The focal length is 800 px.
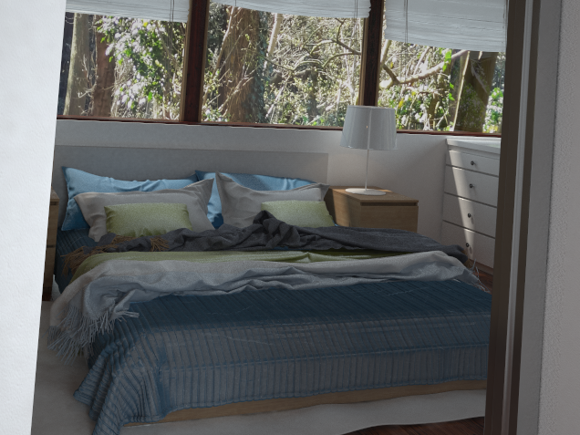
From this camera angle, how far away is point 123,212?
14.8 feet

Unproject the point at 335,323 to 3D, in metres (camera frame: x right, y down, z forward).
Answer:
(0.18, 0.41, 3.37)

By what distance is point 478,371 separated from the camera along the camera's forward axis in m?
3.50

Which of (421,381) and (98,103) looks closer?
(421,381)

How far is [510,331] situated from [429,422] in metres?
1.76

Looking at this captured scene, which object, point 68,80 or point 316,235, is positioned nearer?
point 316,235

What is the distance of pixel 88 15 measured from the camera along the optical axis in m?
5.07

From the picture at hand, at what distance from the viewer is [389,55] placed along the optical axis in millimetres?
5938

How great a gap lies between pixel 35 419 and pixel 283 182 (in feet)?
8.97

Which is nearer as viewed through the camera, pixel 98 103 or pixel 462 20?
pixel 98 103

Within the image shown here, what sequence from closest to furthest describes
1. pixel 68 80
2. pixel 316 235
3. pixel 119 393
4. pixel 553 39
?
pixel 553 39
pixel 119 393
pixel 316 235
pixel 68 80

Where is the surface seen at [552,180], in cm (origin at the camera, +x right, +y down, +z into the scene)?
(49, -7, 148)

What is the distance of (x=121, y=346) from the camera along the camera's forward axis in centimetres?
308

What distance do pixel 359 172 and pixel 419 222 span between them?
643 millimetres

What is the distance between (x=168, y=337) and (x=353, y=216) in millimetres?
2400

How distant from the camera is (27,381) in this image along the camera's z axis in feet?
1.95

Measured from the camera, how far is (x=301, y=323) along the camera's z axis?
3334mm

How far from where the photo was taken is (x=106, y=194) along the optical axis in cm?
474

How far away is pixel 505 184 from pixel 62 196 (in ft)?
13.1

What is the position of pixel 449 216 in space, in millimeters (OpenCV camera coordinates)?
(1196, -10, 6091)

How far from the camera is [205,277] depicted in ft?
12.0

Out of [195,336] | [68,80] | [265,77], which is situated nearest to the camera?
[195,336]

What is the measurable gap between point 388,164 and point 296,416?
3047mm
